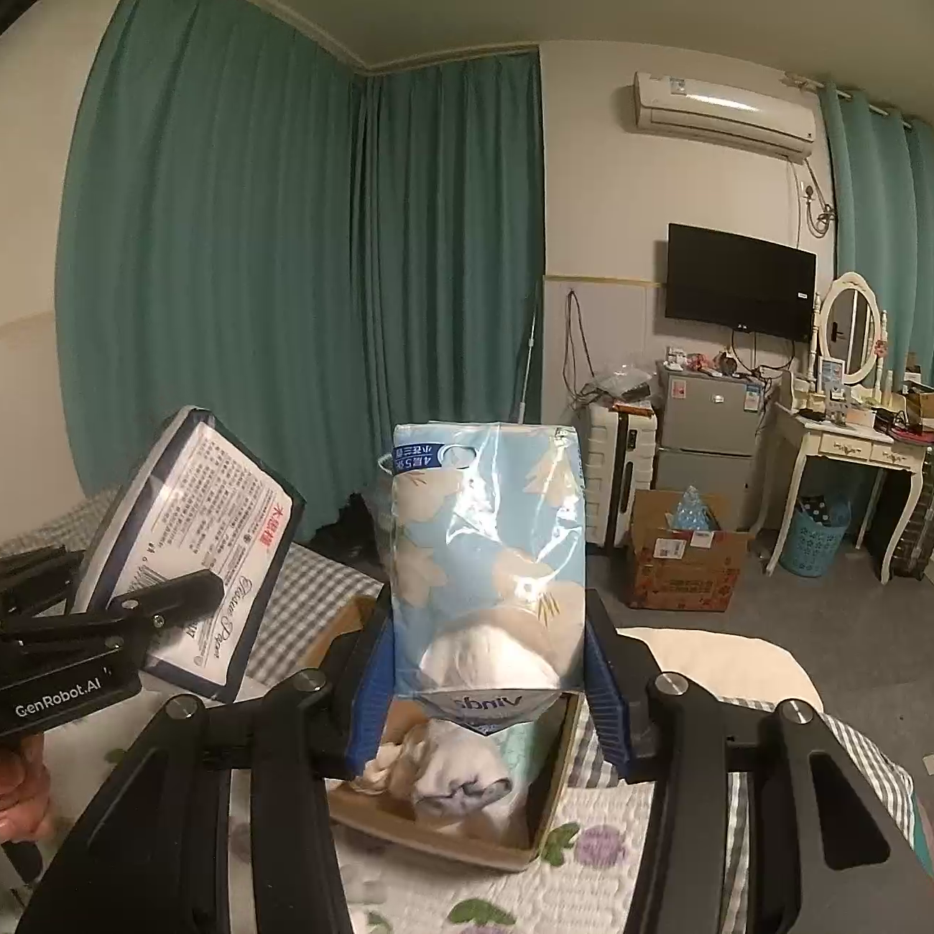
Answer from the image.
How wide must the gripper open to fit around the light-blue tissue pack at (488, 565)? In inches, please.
Close to 1.8 in.
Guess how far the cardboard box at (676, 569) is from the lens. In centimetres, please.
Estimated at 141.6 cm.
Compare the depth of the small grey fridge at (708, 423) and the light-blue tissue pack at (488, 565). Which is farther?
I'd go with the small grey fridge.
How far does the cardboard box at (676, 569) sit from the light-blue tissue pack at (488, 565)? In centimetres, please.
I get 149.1 cm.
